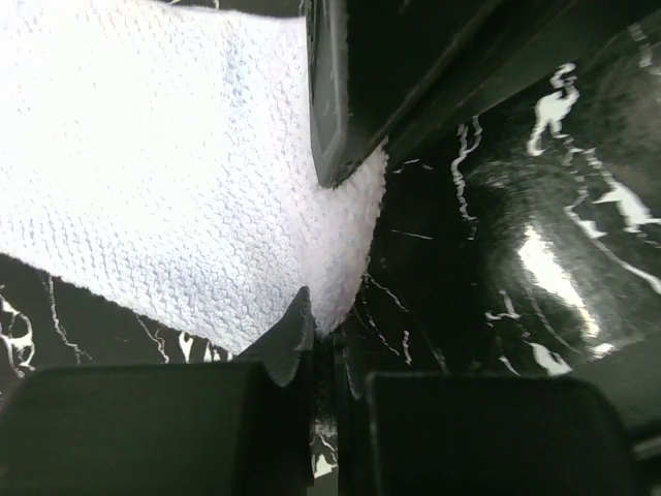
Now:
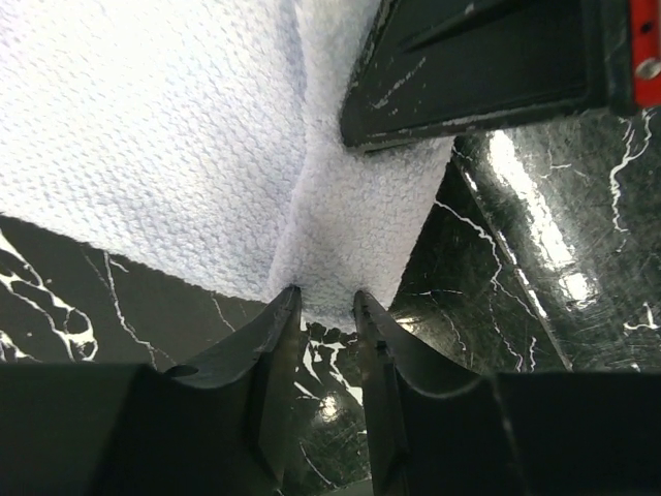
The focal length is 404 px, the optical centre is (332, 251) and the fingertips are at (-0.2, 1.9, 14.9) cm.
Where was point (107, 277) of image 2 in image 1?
[48, 281]
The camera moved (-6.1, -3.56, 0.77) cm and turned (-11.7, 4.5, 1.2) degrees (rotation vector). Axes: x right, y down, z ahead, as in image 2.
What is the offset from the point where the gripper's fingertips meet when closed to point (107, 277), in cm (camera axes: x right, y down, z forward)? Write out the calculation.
In image 1: (48, 281)
Lens distortion: small
Without the rotation = (48, 281) rotated by (11.7, -4.5, -1.2) degrees = (-4, 204)
Parallax in x = -4 - 107 = -111 px
Pixels from centre = -4 - 332 = -336 px
Depth = (focal length × move right - pixels from centre × move ahead) / parallax = (404 × (-6.1) - (-336) × 0.77) / (-111) = (-2464.4 - (-258.72)) / (-111) = -2205.68 / (-111) = 19.9 cm
Right of the camera = (x - centre x) × depth / focal length = (107 - 332) × 19.9 / 404 = -11.1 cm
Down from the camera = (y - centre y) × depth / focal length = (277 - 251) × 19.9 / 404 = 1.3 cm
Offset = (right, down, depth) - fingertips = (-11.1, 1.3, 19.9) - (-0.2, 1.9, 14.9) = (-10.9, -0.6, 5.0) cm
Between the fingers? no
